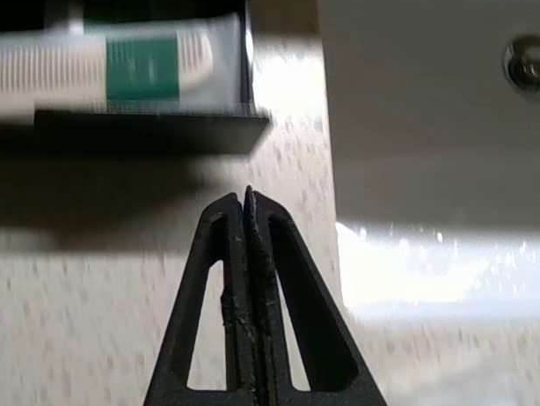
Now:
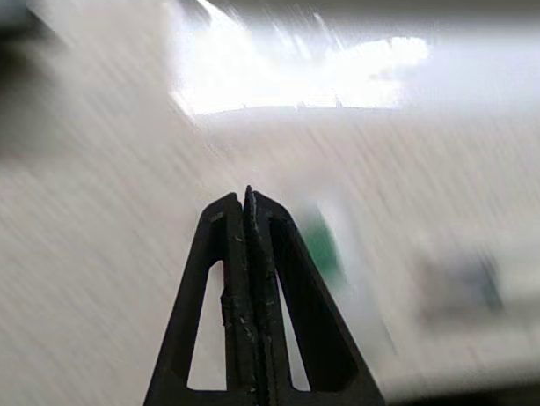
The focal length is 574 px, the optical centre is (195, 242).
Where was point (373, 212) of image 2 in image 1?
out of view
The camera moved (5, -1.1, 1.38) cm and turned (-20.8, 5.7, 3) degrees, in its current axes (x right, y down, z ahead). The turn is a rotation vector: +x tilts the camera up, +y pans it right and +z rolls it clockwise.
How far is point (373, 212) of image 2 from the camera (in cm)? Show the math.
Match in image 1: out of view, so can't triangulate
Depth by eye: about 26.3 cm
